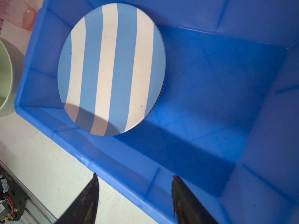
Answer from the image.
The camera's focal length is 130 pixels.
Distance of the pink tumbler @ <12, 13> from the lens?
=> 10.9 inches
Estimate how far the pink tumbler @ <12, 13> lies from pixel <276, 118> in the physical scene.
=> 21.8 inches
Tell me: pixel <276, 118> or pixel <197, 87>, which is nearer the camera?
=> Pixel <276, 118>
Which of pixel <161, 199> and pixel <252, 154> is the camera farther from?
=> Pixel <252, 154>
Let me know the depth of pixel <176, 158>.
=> 8.3 inches
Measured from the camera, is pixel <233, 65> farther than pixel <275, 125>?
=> Yes
